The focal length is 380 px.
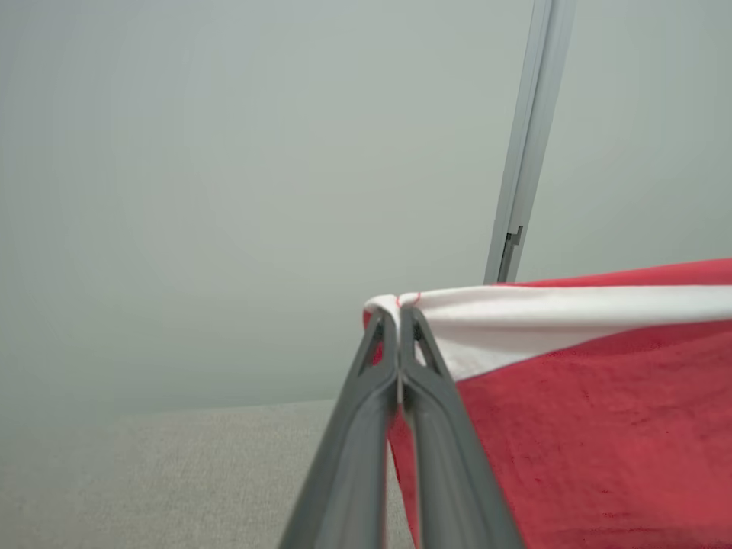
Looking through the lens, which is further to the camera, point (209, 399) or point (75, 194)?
point (209, 399)

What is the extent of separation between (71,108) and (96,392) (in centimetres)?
37.9

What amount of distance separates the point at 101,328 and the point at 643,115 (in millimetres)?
846

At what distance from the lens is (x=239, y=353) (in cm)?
57.6

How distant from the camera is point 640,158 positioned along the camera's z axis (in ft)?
1.843

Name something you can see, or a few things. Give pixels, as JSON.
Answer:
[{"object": "garment", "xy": [643, 412]}]

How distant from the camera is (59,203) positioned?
45.5 centimetres

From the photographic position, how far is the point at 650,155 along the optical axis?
22.16 inches

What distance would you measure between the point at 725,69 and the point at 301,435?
0.799 meters

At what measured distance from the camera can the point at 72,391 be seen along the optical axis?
0.555 metres

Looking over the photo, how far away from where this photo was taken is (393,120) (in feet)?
1.587

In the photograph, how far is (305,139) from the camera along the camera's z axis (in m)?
0.474

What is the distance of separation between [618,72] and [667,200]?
253mm

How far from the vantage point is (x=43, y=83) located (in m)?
0.404

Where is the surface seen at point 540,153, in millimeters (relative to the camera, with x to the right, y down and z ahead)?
(260, -182, 536)

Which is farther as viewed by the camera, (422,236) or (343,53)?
(422,236)

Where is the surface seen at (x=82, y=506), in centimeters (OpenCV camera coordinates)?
(-18.8, 15.4, 26.1)

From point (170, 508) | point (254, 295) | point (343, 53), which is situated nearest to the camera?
point (170, 508)
